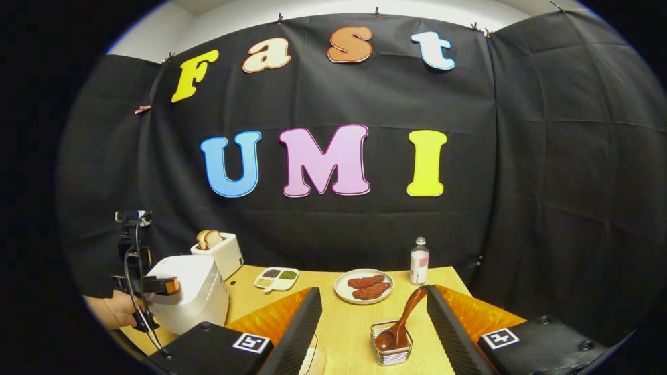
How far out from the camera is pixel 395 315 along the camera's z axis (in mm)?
478

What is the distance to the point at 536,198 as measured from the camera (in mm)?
521

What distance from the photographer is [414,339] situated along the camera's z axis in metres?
0.36

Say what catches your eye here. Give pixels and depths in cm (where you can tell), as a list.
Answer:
- wooden spoon (404,315): 34.1 cm
- wire chopstick holder (392,343)
- cooker (186,290)
- pale cup (310,369)

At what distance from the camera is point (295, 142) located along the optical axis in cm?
83.5

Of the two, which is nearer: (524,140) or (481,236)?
(524,140)

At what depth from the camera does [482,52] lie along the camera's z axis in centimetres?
66.1

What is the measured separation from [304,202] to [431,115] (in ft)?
2.14

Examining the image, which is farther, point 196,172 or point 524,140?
point 196,172

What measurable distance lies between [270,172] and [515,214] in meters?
1.03

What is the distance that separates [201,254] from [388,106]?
95.9cm

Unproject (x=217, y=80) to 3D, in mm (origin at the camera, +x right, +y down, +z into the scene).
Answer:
(-617, -605, 839)

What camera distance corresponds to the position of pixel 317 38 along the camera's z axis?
748mm

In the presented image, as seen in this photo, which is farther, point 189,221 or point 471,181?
point 189,221

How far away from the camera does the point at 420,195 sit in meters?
0.80

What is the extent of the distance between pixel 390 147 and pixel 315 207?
1.311 ft

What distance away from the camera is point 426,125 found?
760 millimetres

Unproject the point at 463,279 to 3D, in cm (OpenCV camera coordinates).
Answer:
(61.6, 51.8, 81.7)
